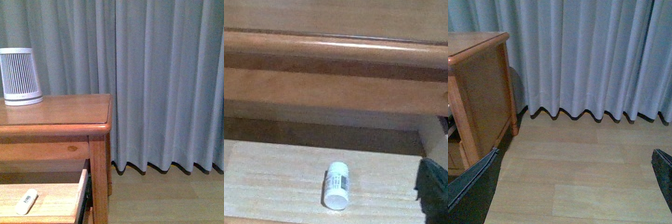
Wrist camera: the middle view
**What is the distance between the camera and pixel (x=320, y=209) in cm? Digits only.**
44.4

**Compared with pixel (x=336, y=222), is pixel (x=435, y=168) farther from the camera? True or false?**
False

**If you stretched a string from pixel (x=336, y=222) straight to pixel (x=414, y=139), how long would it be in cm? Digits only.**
19.9

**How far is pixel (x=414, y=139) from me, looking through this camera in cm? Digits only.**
57.1

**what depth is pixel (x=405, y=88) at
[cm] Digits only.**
41.6

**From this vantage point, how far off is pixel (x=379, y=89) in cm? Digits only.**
41.4

